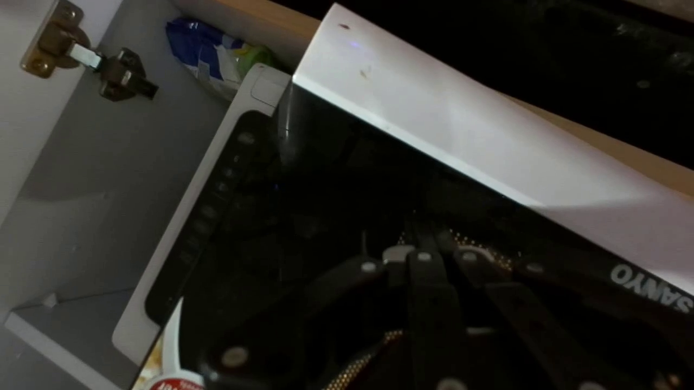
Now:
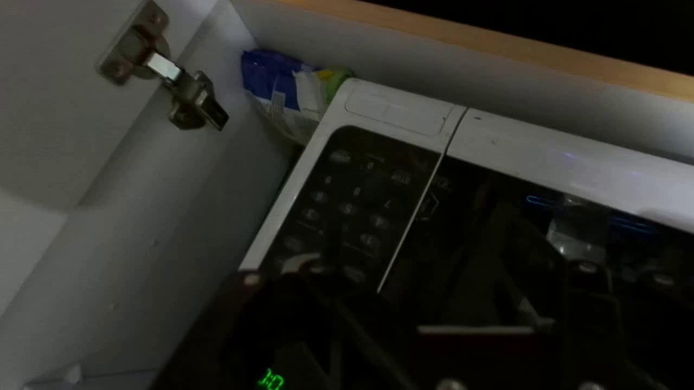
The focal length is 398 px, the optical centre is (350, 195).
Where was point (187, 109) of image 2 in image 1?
[116, 85]
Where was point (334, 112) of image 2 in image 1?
[242, 96]
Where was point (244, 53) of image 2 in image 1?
[167, 24]
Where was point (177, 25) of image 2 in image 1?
[92, 16]
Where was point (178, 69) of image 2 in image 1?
[99, 58]
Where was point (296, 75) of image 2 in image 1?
[217, 48]
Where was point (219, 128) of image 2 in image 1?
[149, 98]
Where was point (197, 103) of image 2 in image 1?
[123, 83]
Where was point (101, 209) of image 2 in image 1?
[49, 177]
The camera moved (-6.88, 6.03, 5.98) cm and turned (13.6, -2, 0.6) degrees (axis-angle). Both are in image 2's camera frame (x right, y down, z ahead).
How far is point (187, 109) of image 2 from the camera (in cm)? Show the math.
Match in image 1: (116, 85)
Lens distortion: small
Corrected for the turn = (116, 85) rotated by (-13.6, 2, -0.6) degrees = (141, 186)
Shift in y = 186 - 109 = 77 px
Pixels from centre = 186 - 195 = -9 px
Depth = (focal length * move down - pixels from centre * move ahead) / shift = (398 * 6.03 - (-9) * 5.98) / 77 = (2399.94 - (-53.82)) / 77 = 2453.76 / 77 = 31.9 cm
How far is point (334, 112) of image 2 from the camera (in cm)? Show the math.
Match in image 1: (242, 96)
Lens distortion: small
Corrected for the turn = (242, 96) rotated by (-13.6, 2, -0.6) degrees = (259, 194)
Shift in y = 194 - 112 = 82 px
Pixels from centre = 194 - 195 = -1 px
Depth = (focal length * move down - pixels from centre * move ahead) / shift = (398 * 6.03 - (-1) * 5.98) / 82 = (2399.94 - (-5.98)) / 82 = 2405.92 / 82 = 29.3 cm
